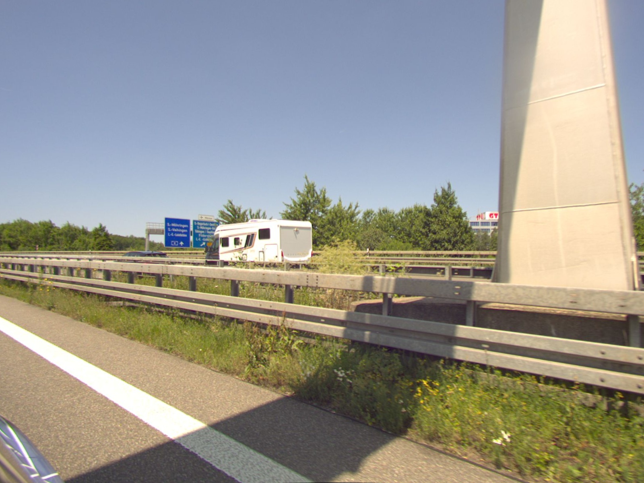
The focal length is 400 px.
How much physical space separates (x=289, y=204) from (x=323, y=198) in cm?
346

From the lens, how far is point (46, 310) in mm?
9941

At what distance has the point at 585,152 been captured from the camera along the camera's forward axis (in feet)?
12.7

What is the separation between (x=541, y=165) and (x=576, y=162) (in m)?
0.33

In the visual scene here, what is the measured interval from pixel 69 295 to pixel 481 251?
19.6 meters

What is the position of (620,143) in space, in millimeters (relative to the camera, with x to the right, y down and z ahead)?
(2829, -902, 3705)

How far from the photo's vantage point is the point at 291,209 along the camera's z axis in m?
36.5

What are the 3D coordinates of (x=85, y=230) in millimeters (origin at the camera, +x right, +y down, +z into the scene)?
(-43716, -1894, 76224)

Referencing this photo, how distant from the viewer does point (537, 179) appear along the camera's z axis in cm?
417

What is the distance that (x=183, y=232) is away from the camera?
222ft

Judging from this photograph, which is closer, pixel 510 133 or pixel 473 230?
pixel 510 133

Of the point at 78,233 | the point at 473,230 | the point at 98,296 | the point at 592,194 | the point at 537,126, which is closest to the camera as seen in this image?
the point at 592,194

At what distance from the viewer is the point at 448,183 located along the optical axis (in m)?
28.5

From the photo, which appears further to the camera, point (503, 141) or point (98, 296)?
point (98, 296)

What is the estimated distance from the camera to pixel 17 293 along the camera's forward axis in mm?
12997

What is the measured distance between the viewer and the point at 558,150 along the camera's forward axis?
4013 mm

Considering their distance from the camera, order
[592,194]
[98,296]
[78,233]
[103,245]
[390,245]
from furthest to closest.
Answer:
[78,233]
[103,245]
[390,245]
[98,296]
[592,194]

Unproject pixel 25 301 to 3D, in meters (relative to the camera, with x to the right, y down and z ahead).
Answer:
(-8.44, 1.65, 11.75)

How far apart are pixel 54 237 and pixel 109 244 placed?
2215cm

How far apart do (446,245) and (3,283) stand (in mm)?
23591

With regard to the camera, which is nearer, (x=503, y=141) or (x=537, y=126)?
(x=537, y=126)

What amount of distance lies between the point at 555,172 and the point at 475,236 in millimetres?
24598

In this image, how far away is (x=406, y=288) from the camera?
4.22m
